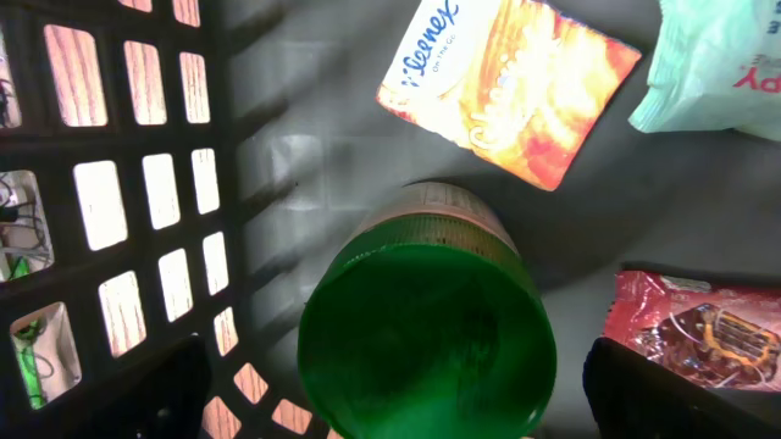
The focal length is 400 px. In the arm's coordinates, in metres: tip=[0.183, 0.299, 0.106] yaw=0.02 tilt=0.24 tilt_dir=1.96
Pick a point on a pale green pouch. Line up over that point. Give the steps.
Pale green pouch: at (714, 77)
Going straight down, the gripper lands at: (390, 350)
Offset right in the picture ≈ 0.099 m
Offset up in the picture ≈ 0.071 m
Picture right, in the arm's axes = (cos(yaw), sin(yaw)) = (cos(0.02), sin(0.02)) = (1.000, 0.020)
Picture up, in the arm's axes = (-sin(yaw), cos(yaw)) = (-0.020, 1.000)
Move = offset right × picture right + offset up × picture up = 0.099 × (1.000, 0.020) + 0.071 × (-0.020, 1.000) = (0.098, 0.073) m
Goal = tip + move = (0.183, 0.299) + (0.098, 0.073) = (0.281, 0.372) m
Distance to move = √(0.098² + 0.073²) = 0.122 m
Lined up before moving (within 0.02 m)? 0.122 ≥ 0.02, so no
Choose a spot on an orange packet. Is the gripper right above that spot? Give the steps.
Orange packet: at (505, 77)
Going straight down, the gripper lands at: (390, 350)
Offset right in the picture ≈ 0.031 m
Offset up in the picture ≈ 0.070 m
Picture right, in the arm's axes = (cos(yaw), sin(yaw)) = (cos(0.02), sin(0.02)) = (1.000, 0.020)
Picture up, in the arm's axes = (-sin(yaw), cos(yaw)) = (-0.020, 1.000)
Move = offset right × picture right + offset up × picture up = 0.031 × (1.000, 0.020) + 0.070 × (-0.020, 1.000) = (0.030, 0.071) m
Goal = tip + move = (0.183, 0.299) + (0.030, 0.071) = (0.213, 0.370) m
Distance to move = √(0.030² + 0.071²) = 0.077 m
Lined up (within 0.02 m)? 0.077 ≥ 0.02, so no
